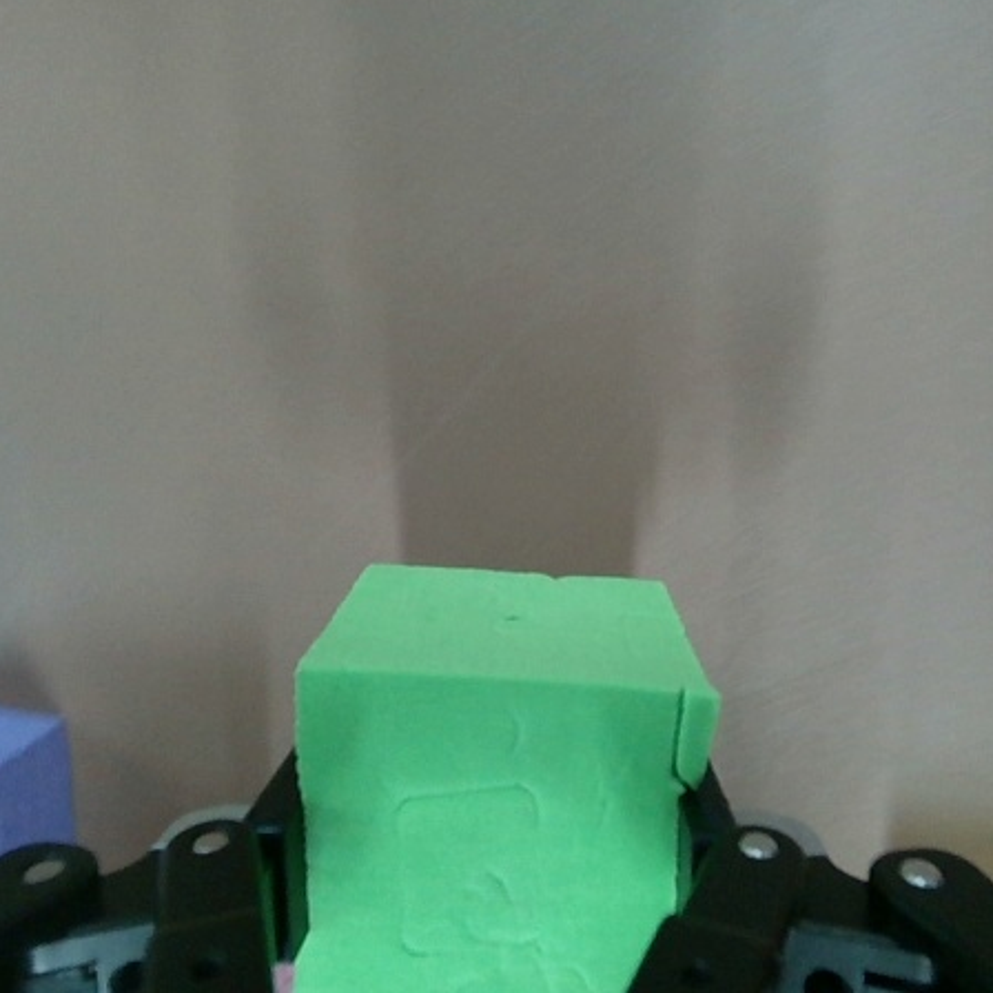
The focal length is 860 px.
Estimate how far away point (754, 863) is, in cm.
11.0
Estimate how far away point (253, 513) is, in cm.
24.6
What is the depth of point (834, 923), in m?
0.105
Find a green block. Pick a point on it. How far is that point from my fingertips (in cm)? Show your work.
Where the fingertips would meet: pixel (502, 795), depth: about 16.4 cm
Green block: pixel (508, 728), depth: about 12.2 cm
Forward = object depth - fingertip depth = 12.2 - 16.4 = -4.2 cm
Right of the fingertips: about 0.4 cm
Down from the fingertips: about -2.6 cm
Distance = sqrt(forward^2 + right^2 + down^2) = sqrt((-4.2)^2 + 0.4^2 + (-2.6)^2) = 5.0 cm
